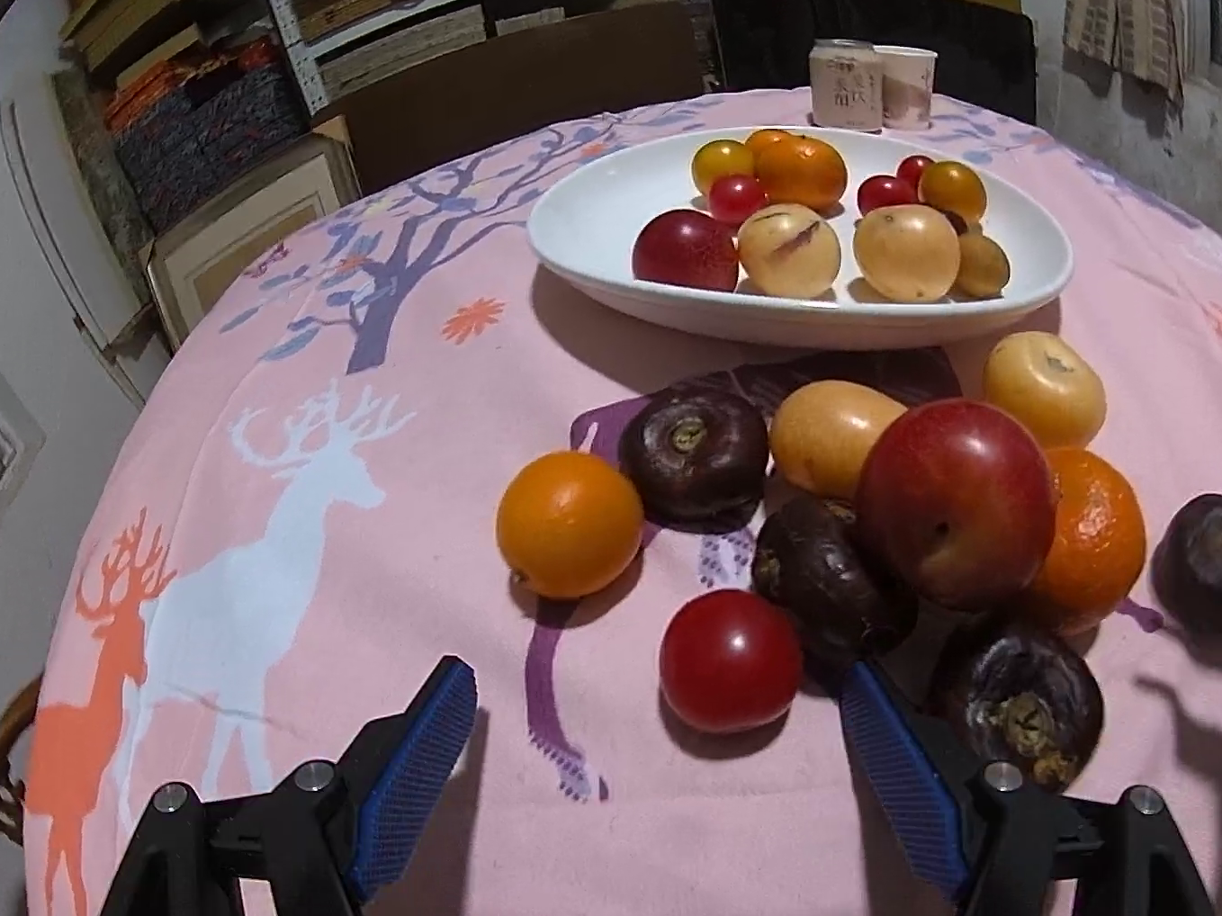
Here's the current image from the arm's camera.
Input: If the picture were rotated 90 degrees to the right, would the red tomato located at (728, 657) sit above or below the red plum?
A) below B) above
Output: B
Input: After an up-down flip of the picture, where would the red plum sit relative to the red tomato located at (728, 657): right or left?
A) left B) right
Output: B
